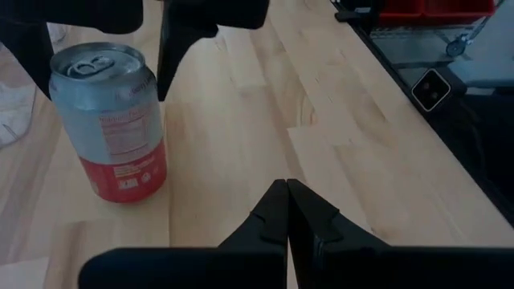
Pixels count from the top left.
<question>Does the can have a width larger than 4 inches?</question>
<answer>no</answer>
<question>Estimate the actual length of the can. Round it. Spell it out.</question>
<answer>five inches</answer>
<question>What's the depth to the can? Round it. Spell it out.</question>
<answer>six inches</answer>
